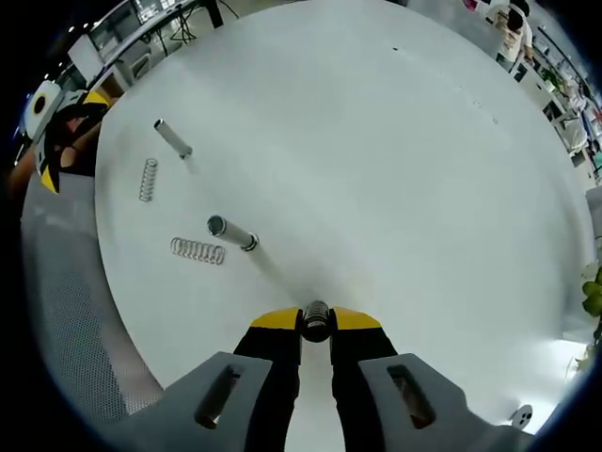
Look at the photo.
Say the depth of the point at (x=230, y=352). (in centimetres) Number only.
13.2
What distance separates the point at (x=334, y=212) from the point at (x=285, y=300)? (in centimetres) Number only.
7.9
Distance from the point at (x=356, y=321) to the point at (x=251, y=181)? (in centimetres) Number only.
14.0
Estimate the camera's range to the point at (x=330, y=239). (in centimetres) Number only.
15.4
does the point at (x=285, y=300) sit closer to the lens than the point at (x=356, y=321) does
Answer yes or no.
No.
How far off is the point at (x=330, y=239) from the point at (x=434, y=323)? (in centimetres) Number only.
11.7
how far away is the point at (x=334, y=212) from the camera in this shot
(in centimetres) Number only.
16.0
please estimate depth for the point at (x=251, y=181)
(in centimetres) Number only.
17.1
